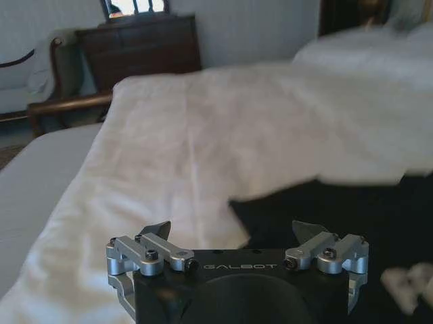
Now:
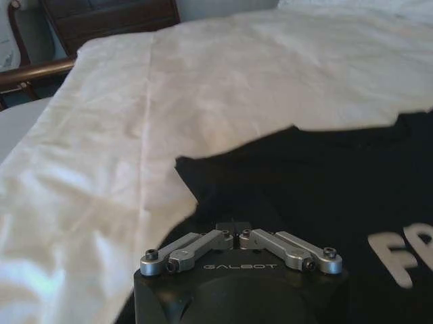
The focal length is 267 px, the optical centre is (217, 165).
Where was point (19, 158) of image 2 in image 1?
[84, 187]
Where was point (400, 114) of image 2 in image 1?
[404, 176]
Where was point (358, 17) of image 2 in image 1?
[368, 79]
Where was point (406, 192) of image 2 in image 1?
[409, 239]
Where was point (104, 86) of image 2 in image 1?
[147, 125]
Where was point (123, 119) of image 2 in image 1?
[171, 159]
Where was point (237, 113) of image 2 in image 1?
[269, 162]
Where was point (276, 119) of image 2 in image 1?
[302, 169]
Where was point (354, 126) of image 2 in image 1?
[367, 180]
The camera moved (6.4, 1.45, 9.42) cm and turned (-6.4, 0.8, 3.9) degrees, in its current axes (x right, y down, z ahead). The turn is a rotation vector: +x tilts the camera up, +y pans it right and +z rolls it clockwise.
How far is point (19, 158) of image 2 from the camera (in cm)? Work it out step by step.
In image 1: (84, 187)
Lens distortion: small
Corrected for the turn = (84, 187) rotated by (6.4, -0.8, -3.9) degrees = (81, 166)
Parallax in x = 81 - 19 = 62 px
Pixels from centre = 81 - 217 = -136 px
Depth = (focal length * move right - pixels from centre * move ahead) / parallax = (267 * 6.4 - (-136) * 9.42) / 62 = (1708.8 - (-1281.12)) / 62 = 2989.92 / 62 = 48.2 cm
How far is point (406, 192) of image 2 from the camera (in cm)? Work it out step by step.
In image 1: (409, 239)
Lens distortion: small
Corrected for the turn = (409, 239) rotated by (6.4, -0.8, -3.9) degrees = (403, 195)
Parallax in x = 403 - 406 = -3 px, too small to triangulate
Estimated depth: about 28.9 cm
